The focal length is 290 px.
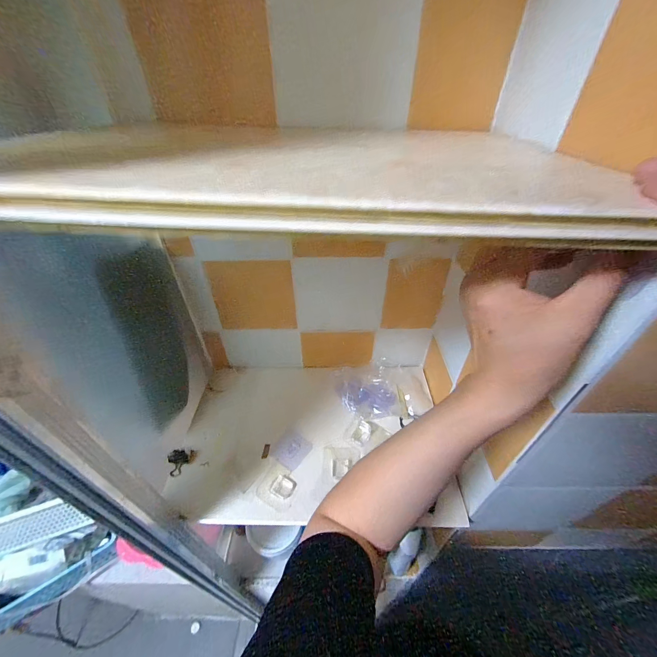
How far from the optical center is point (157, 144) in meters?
0.317

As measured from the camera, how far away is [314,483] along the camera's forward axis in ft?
1.432

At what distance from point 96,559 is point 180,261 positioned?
0.704 meters

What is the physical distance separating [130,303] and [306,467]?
0.348 m

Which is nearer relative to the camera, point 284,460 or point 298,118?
point 298,118

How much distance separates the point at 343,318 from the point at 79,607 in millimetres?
1448

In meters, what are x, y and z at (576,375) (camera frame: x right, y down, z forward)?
(0.194, 0.037, 0.225)

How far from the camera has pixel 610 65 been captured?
0.223 metres

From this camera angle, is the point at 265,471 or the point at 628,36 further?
the point at 265,471

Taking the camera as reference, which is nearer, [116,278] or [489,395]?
[489,395]

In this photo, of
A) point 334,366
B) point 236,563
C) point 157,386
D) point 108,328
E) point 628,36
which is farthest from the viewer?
point 236,563

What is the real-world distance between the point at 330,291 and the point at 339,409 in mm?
226

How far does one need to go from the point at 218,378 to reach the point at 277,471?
23.1 cm

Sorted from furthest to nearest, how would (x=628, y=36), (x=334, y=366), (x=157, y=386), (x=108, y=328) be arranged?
(x=334, y=366) > (x=157, y=386) > (x=108, y=328) > (x=628, y=36)

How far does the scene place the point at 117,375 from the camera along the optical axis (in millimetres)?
349

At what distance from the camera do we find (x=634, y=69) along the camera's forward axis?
21.1cm

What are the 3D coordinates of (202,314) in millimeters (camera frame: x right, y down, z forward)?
(-239, -27, 546)

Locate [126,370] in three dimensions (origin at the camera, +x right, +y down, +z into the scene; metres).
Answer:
(-0.255, 0.053, 0.364)

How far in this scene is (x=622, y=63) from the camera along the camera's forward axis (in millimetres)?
216

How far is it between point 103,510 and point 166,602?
44.55 inches

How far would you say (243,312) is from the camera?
575 millimetres

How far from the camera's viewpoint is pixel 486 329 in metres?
0.202

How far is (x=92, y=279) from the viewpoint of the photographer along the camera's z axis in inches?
12.66
